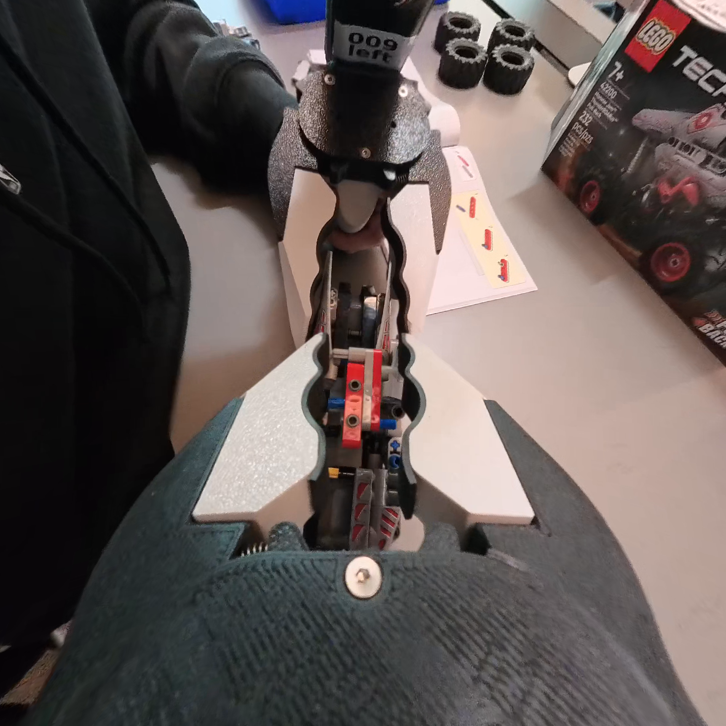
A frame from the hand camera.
Question: Please identify which of the instruction sheet at pixel [484, 251] and the red beam at pixel [355, 409] is nearest the camera. Reply in plain English.
Answer: For the instruction sheet at pixel [484, 251] versus the red beam at pixel [355, 409], closer to the camera is the red beam.

Question: distance camera the surface at [297, 61]
In cm, please. Roughly is fine. Reply in plain English.
Answer: From the viewpoint of this photo, the surface at [297, 61] is 38 cm away.

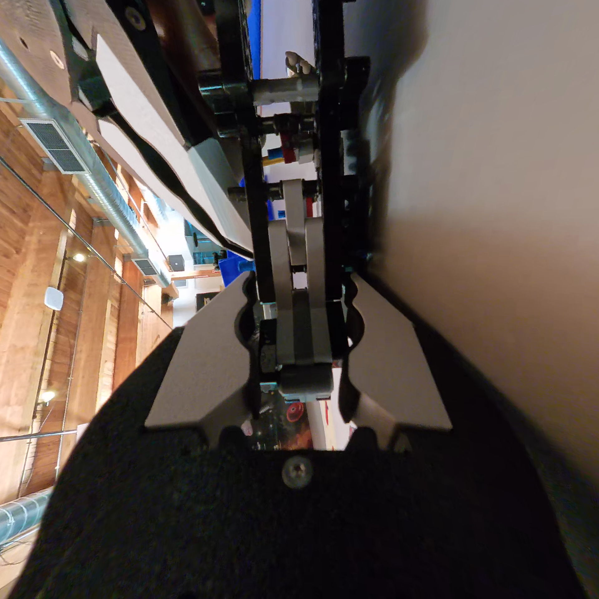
Question: Please identify which of the Lego chassis at pixel [298, 324] and the surface at [279, 22] is nearest the camera. Reply in plain English.
Answer: For the Lego chassis at pixel [298, 324] versus the surface at [279, 22], closer to the camera is the Lego chassis at pixel [298, 324].

Question: distance camera the surface at [543, 78]
In cm, please. Roughly is fine. Reply in plain English.
Answer: From the viewpoint of this photo, the surface at [543, 78] is 5 cm away.

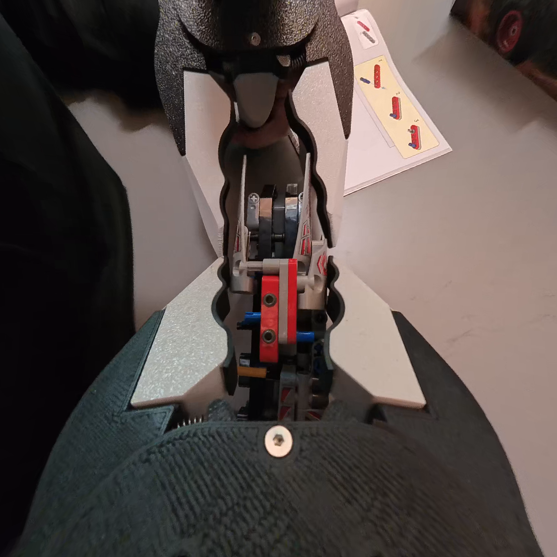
Question: Please identify which of the open instruction booklet at pixel [398, 120] and the surface at [473, 265] is nearest the camera. Reply in plain English.
Answer: For the open instruction booklet at pixel [398, 120] versus the surface at [473, 265], closer to the camera is the surface at [473, 265].

Question: distance camera the surface at [522, 224]
In cm, please. Roughly is fine. Reply in plain English.
Answer: From the viewpoint of this photo, the surface at [522, 224] is 19 cm away.

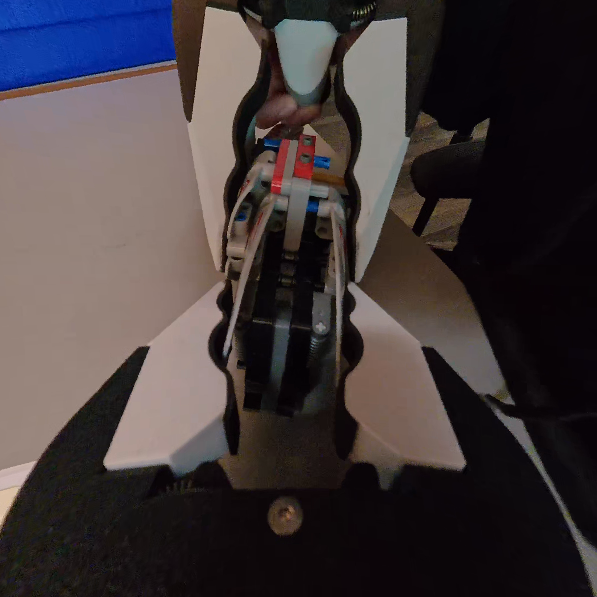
Question: Please identify which of the grey table at pixel [52, 267] and the surface at [203, 386] is nearest the camera. Reply in plain English.
Answer: For the grey table at pixel [52, 267] versus the surface at [203, 386], closer to the camera is the surface at [203, 386].

Question: distance camera the surface at [277, 397]
In cm, please. Roughly is fine. Reply in plain English.
Answer: From the viewpoint of this photo, the surface at [277, 397] is 13 cm away.

